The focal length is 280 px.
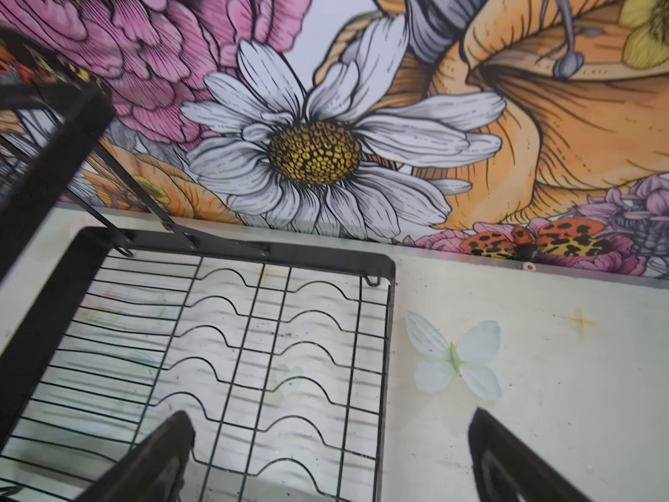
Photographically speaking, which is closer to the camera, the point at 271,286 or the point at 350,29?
the point at 350,29

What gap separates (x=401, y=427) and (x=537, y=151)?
0.270 metres

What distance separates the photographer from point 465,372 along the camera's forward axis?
0.302m

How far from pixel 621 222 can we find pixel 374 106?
272 mm

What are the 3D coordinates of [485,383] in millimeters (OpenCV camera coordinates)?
(160, 132, 295)

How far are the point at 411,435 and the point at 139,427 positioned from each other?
28.6cm

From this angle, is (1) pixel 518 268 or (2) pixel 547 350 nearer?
(2) pixel 547 350

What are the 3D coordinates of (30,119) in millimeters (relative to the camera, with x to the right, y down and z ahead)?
(-375, -152, 347)

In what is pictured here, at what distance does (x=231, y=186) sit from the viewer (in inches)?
14.64

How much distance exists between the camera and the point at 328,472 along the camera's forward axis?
25.8 cm

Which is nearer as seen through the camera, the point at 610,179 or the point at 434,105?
the point at 434,105

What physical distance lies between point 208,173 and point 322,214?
15.3cm

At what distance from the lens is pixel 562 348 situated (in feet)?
0.998

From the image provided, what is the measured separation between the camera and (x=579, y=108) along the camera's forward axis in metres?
0.210

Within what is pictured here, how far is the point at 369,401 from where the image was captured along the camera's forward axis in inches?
11.16

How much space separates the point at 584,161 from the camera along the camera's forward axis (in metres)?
0.242

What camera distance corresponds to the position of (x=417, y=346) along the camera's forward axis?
31.9cm
